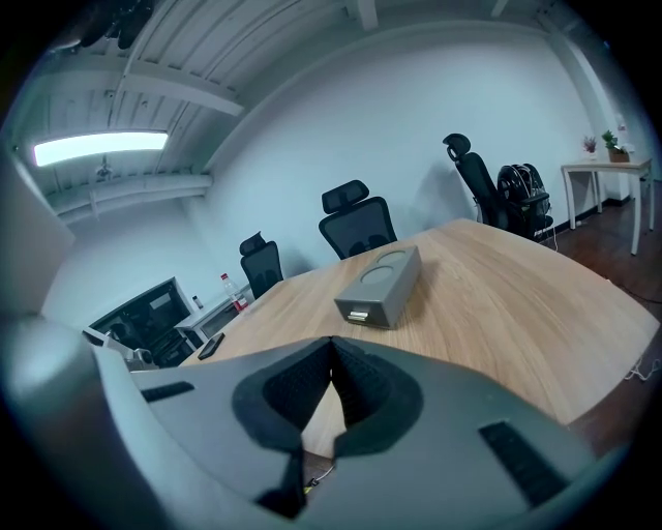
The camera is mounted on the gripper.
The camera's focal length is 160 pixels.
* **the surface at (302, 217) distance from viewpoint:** 1.71 m
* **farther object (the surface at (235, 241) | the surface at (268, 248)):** The surface at (235, 241)
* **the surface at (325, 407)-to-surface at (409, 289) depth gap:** 0.15 m
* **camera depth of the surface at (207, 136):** 1.52 m
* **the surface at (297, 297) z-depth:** 0.65 m
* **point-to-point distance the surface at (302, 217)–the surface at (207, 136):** 1.95 m
